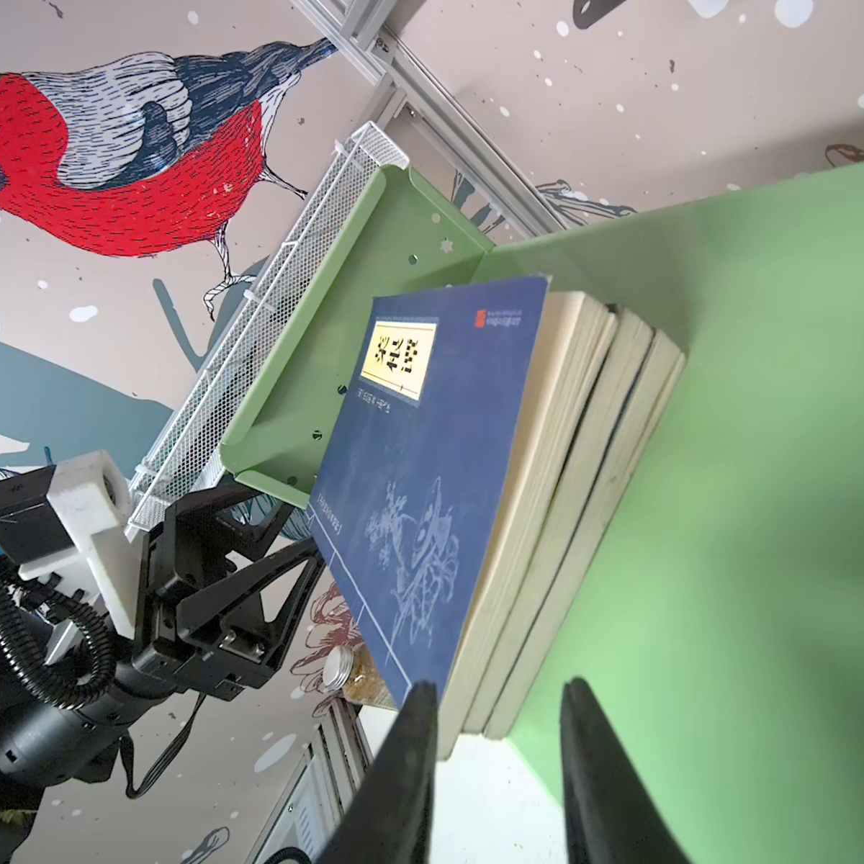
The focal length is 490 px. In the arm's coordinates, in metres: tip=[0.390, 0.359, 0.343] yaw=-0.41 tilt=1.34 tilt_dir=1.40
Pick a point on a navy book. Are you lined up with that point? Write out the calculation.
Navy book: pixel (416, 460)
Spot straight below the gripper: (639, 749)
Gap right in the image ≈ -0.048 m
Gap up in the image ≈ 0.090 m
Image right, in the arm's axes = (cos(yaw), sin(yaw)) = (cos(-0.41), sin(-0.41)) = (0.917, -0.399)
Image up, in the arm's axes = (-sin(yaw), cos(yaw)) = (0.399, 0.917)
Move = gap right × image right + gap up × image up = -0.048 × (0.917, -0.399) + 0.090 × (0.399, 0.917) = (-0.008, 0.102) m
Goal = tip + move = (0.390, 0.359) + (-0.008, 0.102) = (0.382, 0.461) m
Length of the move = √((-0.008)² + 0.102²) = 0.102 m
Lined up (within 0.02 m)? 0.102 ≥ 0.02, so no
